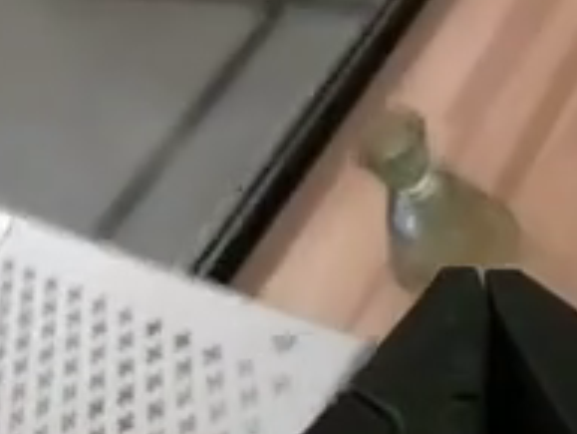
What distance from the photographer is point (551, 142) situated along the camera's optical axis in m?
0.528

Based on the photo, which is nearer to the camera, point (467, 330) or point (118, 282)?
point (467, 330)

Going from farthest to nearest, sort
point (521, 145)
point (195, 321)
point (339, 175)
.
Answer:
point (339, 175), point (521, 145), point (195, 321)

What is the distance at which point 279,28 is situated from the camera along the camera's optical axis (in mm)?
2381

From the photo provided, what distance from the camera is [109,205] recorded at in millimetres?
2241

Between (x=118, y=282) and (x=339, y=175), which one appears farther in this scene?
(x=339, y=175)

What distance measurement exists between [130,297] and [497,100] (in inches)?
11.55

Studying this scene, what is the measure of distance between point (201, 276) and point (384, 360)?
504 mm

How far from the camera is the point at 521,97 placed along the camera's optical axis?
561 millimetres

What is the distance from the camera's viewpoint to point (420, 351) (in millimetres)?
83

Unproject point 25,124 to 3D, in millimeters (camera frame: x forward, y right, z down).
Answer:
(2643, -688, -249)

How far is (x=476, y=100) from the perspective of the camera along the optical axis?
0.578m

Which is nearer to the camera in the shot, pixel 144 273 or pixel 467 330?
pixel 467 330

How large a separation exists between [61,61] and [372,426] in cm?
282.0

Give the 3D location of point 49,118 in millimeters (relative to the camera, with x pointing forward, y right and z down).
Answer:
(2610, -618, -262)

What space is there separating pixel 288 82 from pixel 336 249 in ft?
5.542

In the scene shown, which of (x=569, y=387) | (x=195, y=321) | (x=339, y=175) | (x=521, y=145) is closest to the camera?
(x=569, y=387)

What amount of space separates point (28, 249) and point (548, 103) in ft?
0.985

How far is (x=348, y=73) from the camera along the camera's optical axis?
63.7 cm

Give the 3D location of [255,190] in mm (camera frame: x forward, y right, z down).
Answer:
(609, -19, -17)

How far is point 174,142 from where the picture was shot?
89.63 inches

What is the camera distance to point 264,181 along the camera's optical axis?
60.9cm

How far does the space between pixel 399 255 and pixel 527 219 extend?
0.071 m
